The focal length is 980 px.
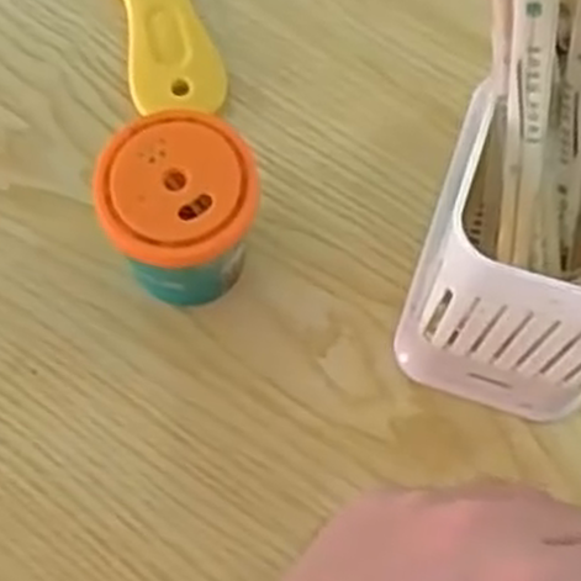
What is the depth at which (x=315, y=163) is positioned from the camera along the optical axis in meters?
0.44

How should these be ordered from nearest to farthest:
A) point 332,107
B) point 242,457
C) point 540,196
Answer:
1. point 540,196
2. point 242,457
3. point 332,107

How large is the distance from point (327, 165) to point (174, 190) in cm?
10.2

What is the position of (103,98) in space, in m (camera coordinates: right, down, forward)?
(-0.086, -0.088, 0.446)

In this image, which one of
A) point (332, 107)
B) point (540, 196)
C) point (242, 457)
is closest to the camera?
point (540, 196)

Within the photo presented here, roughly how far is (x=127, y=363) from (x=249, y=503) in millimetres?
77

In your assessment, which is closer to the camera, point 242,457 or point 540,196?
point 540,196

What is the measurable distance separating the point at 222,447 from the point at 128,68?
0.18 meters

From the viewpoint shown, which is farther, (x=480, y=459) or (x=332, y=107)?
(x=332, y=107)

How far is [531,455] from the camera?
15.56 inches

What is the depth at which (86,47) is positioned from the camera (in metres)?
0.46

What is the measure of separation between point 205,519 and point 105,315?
96 millimetres

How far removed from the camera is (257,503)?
15.21 inches

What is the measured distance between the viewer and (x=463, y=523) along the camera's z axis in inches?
11.47

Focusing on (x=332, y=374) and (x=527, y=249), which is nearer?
(x=527, y=249)

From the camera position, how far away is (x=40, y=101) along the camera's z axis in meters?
0.45

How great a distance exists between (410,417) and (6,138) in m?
0.22

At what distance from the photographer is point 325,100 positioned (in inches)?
17.74

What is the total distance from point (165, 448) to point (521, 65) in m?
0.20

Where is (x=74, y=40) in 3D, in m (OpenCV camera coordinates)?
(-0.101, -0.118, 0.458)

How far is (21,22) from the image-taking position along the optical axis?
46.0cm

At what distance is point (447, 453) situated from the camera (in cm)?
39.5

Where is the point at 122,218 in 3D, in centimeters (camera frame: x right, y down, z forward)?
(-6.1, -2.6, 35.1)
